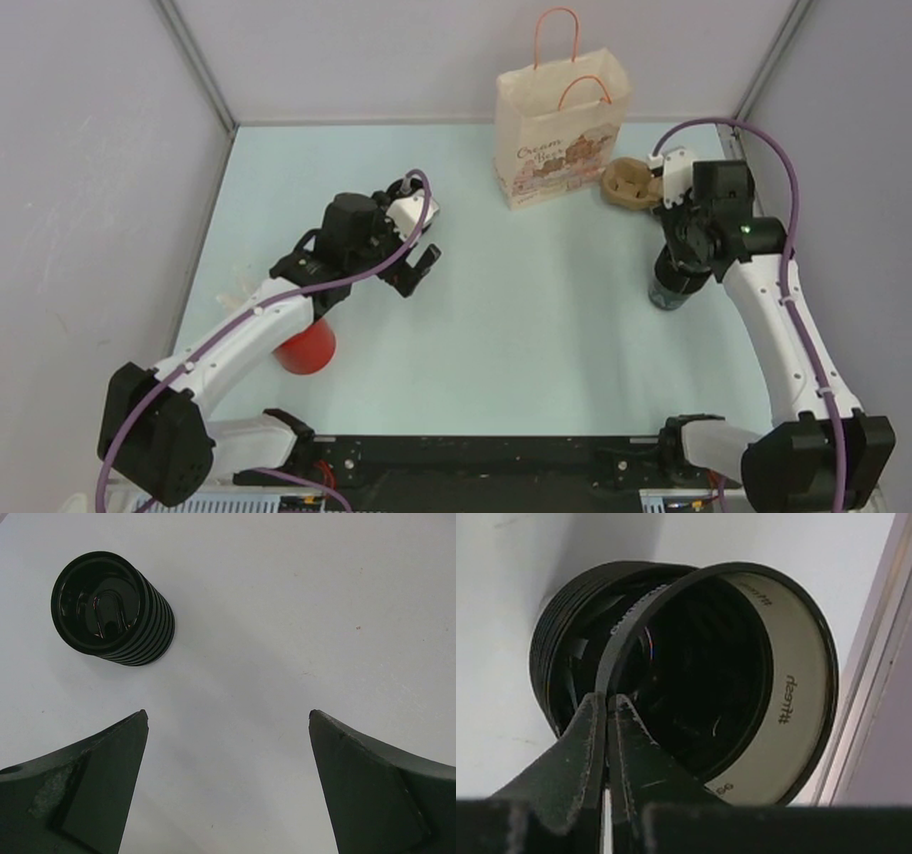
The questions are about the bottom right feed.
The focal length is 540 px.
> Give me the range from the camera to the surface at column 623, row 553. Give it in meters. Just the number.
0.324
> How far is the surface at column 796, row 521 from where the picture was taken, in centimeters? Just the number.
36.2
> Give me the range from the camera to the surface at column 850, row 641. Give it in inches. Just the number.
16.1
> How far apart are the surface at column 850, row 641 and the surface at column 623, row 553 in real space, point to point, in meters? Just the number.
0.184
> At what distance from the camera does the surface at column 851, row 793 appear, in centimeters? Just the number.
47.1
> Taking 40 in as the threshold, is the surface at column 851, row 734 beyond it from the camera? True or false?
false
